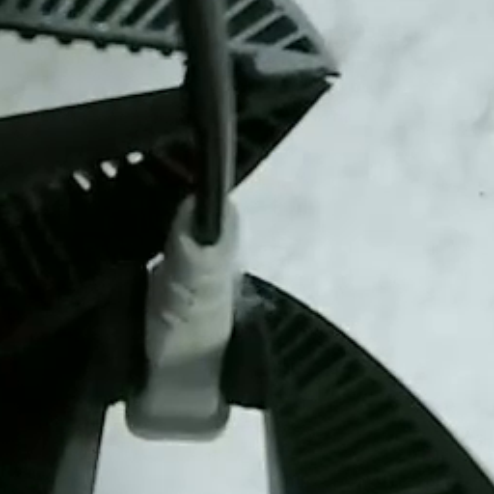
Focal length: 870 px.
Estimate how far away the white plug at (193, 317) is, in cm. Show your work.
Real size: about 1.2 cm
Opposite edges: (146, 313), (232, 321)
Apparent size = sqrt((232 - 146)^2 + (321 - 313)^2) = 86 px
Depth = focal length * real size / apparent size = 870 * 1.2 / 86 = 12.1 cm
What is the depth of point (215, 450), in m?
0.23
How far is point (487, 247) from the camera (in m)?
0.24
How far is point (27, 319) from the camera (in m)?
0.11
